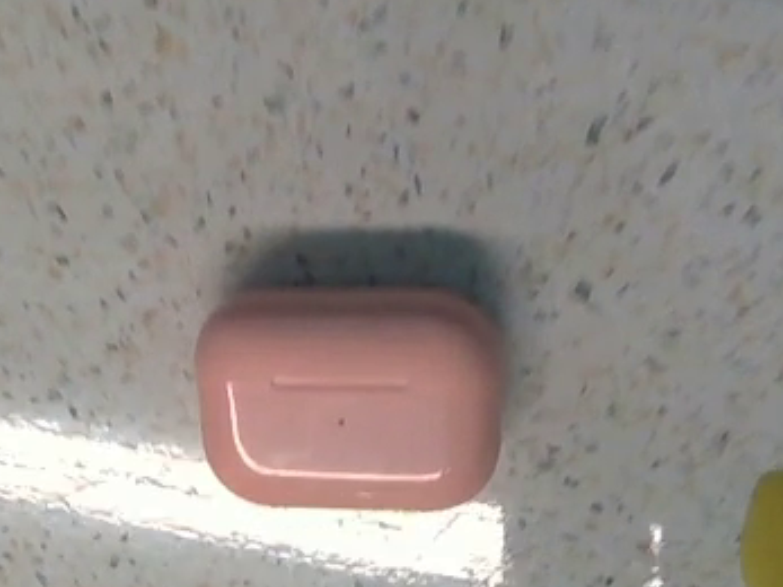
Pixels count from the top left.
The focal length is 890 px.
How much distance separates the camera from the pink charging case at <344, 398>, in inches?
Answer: 6.6 in
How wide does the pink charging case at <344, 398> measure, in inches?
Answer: 2.2 in
